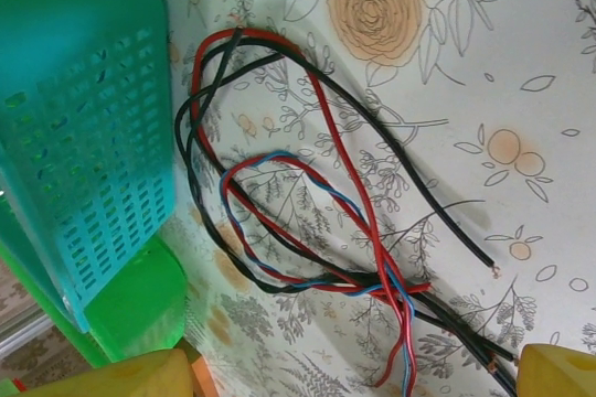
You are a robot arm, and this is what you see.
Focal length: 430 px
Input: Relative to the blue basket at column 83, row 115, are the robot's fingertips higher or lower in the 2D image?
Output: Lower.
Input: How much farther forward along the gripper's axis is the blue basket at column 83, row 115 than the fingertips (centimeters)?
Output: 12 cm.
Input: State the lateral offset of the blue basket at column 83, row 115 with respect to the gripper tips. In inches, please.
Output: Left 5 in.
